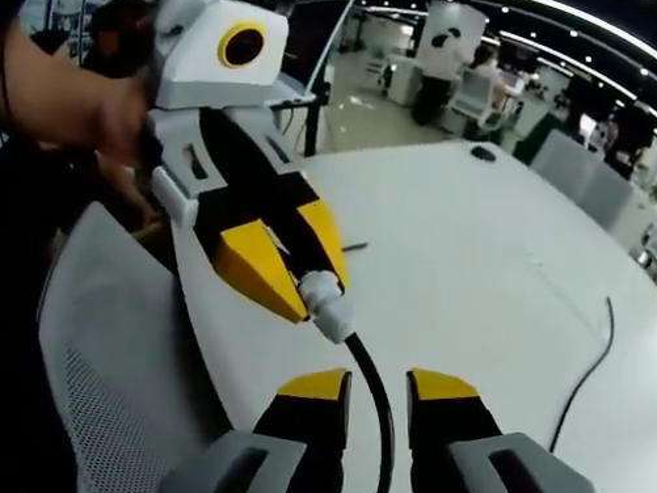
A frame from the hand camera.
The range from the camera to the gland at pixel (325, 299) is 11.0 cm.
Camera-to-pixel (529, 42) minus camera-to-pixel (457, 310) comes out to 294.8 cm.
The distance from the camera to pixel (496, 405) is 26.2 cm.
